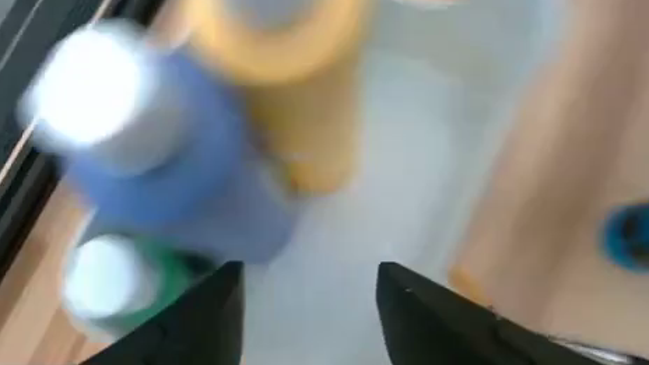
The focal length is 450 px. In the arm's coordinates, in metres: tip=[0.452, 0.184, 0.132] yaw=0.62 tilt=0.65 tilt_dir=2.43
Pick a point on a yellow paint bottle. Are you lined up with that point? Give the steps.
Yellow paint bottle: pixel (290, 65)
Where the gripper would land if lowered straight down: (339, 313)
Gap right in the picture ≈ -0.003 m
Gap up in the picture ≈ 0.054 m
Picture right, in the arm's axes = (cos(yaw), sin(yaw)) = (cos(0.62), sin(0.62)) = (0.814, 0.581)
Picture up, in the arm's axes = (-sin(yaw), cos(yaw)) = (-0.581, 0.814)
Move = gap right · picture right + gap up · picture up = -0.003 · (0.814, 0.581) + 0.054 · (-0.581, 0.814) = (-0.034, 0.042) m
New position = tip + move = (0.452, 0.184) + (-0.034, 0.042) = (0.418, 0.226) m
Length of the move = √((-0.034)² + 0.042²) = 0.054 m
Lined up (within 0.02 m)? 0.054 ≥ 0.02, so no
